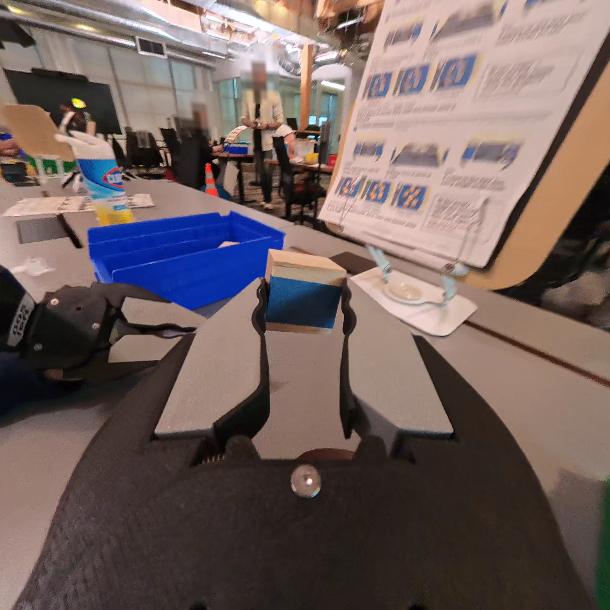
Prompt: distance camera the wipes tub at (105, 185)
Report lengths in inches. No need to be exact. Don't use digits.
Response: Twenty-six inches

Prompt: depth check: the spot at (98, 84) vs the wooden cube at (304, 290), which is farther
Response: The spot at (98, 84)

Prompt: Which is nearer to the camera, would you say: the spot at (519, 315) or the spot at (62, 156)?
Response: The spot at (519, 315)

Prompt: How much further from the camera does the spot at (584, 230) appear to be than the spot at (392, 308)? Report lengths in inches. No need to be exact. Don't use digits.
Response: Thirty-five inches

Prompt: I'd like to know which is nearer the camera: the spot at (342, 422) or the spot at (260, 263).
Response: The spot at (342, 422)

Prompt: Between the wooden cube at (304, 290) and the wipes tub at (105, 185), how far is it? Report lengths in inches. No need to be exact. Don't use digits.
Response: Thirty-one inches

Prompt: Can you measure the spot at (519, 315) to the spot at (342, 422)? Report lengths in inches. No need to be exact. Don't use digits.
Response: Seventeen inches

